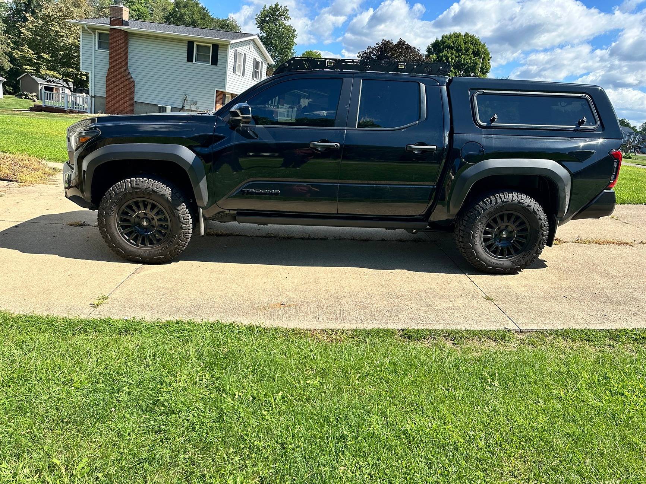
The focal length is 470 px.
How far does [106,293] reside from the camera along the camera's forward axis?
156 inches

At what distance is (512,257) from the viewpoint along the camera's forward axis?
4.92 meters

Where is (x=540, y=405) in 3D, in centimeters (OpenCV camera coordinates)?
(125, 94, 273)

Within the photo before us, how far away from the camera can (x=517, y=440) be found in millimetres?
2439

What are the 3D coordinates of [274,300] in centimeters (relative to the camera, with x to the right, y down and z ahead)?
(-41, 50, 402)

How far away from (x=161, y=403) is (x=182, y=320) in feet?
3.34

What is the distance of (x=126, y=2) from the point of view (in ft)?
250

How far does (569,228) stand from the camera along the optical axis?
7238mm

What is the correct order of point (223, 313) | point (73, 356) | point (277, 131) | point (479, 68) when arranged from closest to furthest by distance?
point (73, 356), point (223, 313), point (277, 131), point (479, 68)

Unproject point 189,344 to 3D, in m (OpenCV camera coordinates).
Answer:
(-0.90, 0.69, 3.18)

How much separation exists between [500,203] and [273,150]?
2.31 metres

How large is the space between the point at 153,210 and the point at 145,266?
561mm

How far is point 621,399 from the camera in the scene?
9.41 ft

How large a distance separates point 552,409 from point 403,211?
2541 mm

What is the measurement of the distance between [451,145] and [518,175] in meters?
0.84

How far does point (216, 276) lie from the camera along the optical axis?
451 cm

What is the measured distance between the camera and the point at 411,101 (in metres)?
4.68

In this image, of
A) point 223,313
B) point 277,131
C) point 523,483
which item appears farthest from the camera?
point 277,131

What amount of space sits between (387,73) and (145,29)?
2660cm

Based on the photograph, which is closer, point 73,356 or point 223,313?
point 73,356

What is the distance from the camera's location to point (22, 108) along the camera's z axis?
32438mm

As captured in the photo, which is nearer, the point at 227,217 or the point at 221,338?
the point at 221,338

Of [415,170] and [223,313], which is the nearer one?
[223,313]
